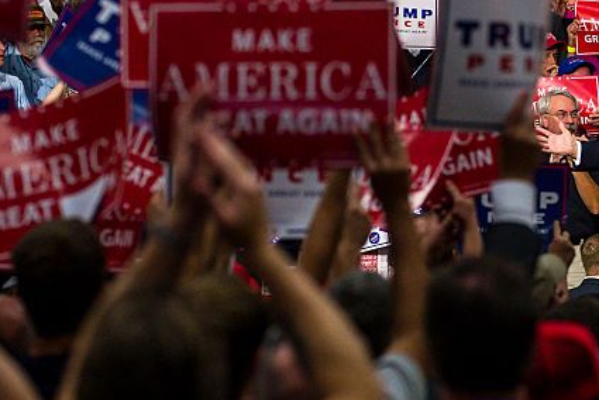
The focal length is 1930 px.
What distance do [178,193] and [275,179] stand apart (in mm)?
2012

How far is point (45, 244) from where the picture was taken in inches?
146

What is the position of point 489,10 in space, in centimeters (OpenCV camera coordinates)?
(47, -46, 472)

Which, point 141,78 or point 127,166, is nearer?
point 141,78

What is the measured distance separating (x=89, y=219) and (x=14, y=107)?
1.50 metres

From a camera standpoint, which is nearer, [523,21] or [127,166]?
[523,21]

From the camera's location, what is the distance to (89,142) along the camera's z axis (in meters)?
5.08

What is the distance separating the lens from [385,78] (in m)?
4.38

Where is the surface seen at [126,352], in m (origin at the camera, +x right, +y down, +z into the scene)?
(-0.22, 0.19, 2.43)

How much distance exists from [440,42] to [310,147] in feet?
1.83

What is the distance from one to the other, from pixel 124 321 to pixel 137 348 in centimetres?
5

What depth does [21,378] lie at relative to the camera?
2.92 m

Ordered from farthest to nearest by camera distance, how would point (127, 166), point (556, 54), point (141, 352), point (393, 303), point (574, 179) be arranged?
point (556, 54) → point (574, 179) → point (127, 166) → point (393, 303) → point (141, 352)

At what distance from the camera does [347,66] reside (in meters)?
4.38

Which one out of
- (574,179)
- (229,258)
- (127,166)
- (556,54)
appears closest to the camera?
(229,258)

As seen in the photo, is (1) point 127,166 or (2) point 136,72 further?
(1) point 127,166

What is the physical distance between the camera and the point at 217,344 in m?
2.63

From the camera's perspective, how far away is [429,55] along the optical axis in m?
12.8

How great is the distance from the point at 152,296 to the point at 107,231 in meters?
2.96

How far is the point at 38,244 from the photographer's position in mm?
3723

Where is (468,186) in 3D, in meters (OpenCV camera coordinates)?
(0.50, -0.04, 5.73)

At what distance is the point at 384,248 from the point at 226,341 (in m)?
5.03

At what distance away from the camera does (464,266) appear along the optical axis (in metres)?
3.04
